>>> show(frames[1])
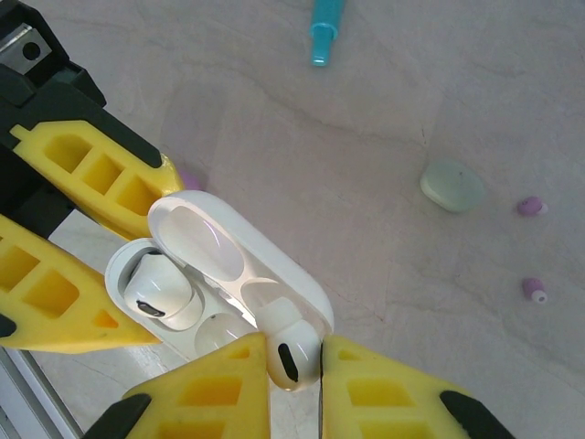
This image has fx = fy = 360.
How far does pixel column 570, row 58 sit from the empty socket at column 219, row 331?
49.7 centimetres

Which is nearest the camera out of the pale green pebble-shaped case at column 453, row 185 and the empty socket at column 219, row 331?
the empty socket

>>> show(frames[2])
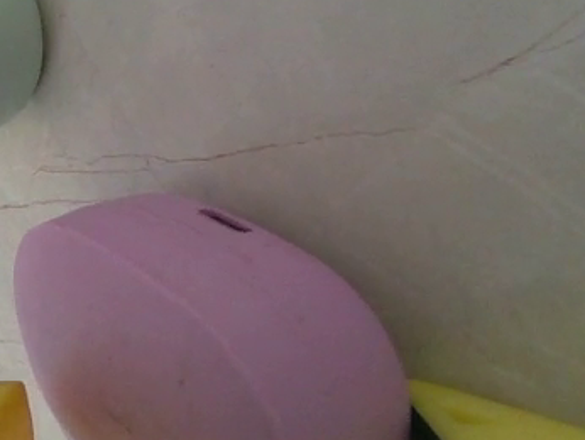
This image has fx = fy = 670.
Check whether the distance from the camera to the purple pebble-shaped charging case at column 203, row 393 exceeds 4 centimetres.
yes

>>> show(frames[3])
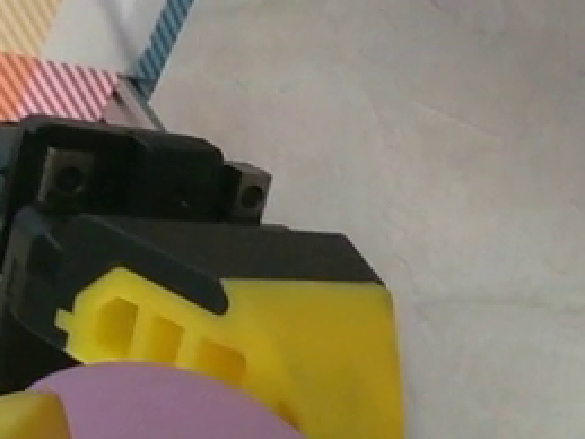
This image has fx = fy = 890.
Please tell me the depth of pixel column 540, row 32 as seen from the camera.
43.5 centimetres

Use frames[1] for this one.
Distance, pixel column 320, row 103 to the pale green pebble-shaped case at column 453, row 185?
16.2 centimetres

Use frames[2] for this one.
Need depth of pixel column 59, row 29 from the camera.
10.9 centimetres

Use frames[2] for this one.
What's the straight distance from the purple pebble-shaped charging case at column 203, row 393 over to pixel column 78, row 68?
6.4 centimetres

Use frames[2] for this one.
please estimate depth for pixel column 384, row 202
8.9 centimetres

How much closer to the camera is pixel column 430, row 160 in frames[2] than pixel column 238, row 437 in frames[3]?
3.7 centimetres

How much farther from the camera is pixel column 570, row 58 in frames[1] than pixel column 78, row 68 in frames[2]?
29.1 centimetres

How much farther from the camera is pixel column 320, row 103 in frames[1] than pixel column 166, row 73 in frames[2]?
29.4 centimetres

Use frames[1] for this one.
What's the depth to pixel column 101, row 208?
10.3 centimetres

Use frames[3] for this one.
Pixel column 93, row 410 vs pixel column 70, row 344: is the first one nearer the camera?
yes

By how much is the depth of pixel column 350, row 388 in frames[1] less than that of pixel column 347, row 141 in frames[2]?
2.1 centimetres

